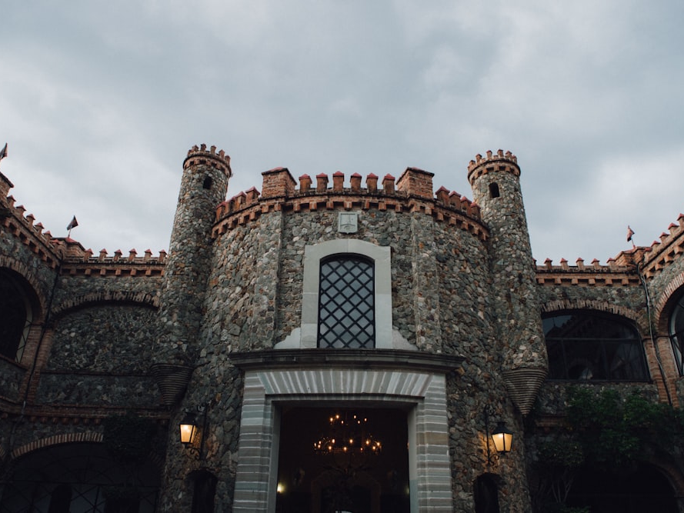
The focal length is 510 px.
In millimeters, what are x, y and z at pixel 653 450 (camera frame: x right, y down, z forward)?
(8431, 5247, 13886)

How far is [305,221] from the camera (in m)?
12.8

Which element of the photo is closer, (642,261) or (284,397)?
(284,397)

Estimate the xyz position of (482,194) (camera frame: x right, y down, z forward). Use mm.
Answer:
(4241, -1854, 15428)

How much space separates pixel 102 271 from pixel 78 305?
1312mm

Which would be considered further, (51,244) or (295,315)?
(51,244)

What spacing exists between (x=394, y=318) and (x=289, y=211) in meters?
3.90

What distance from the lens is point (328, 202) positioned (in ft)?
42.4

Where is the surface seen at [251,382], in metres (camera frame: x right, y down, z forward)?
(-1.91, 2.68, 10.85)

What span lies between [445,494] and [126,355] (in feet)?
35.2

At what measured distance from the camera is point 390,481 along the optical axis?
1440 centimetres

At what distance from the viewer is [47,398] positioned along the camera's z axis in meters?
15.2

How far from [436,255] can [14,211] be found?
12.1 meters

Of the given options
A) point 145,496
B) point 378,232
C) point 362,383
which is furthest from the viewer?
point 145,496

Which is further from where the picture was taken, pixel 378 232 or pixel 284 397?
pixel 378 232

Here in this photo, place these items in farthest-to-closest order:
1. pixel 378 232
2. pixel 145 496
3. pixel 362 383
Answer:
pixel 145 496 → pixel 378 232 → pixel 362 383

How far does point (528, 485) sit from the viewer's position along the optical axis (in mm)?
12367

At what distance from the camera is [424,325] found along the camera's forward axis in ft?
37.5

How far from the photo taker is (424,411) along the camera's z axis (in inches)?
415

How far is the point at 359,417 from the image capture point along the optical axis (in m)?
13.8

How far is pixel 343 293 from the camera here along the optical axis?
12047 mm

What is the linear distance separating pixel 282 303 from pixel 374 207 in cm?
339

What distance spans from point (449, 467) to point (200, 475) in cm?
555
